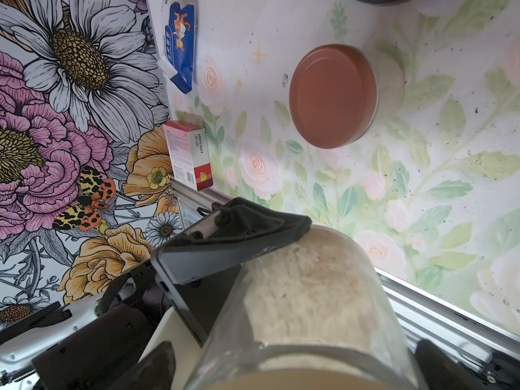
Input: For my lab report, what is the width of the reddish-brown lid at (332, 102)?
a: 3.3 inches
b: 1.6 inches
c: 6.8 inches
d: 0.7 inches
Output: a
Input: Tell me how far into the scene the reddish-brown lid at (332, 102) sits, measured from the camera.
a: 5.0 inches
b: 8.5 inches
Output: b
